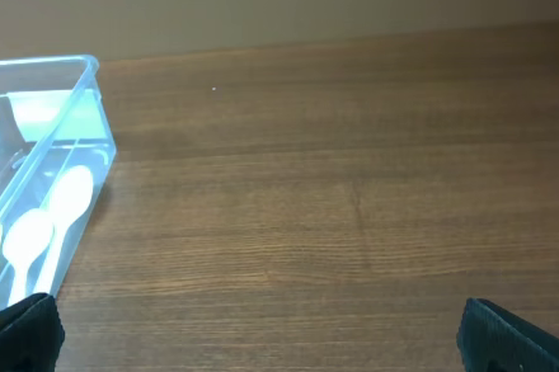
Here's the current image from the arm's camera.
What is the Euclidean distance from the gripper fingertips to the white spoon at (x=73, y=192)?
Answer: About 30.9 cm
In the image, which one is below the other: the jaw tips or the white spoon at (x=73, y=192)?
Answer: The jaw tips
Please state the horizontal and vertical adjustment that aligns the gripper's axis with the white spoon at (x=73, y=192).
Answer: Left 16.4 cm, down 9.9 cm
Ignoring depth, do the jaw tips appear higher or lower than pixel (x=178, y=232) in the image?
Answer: Lower
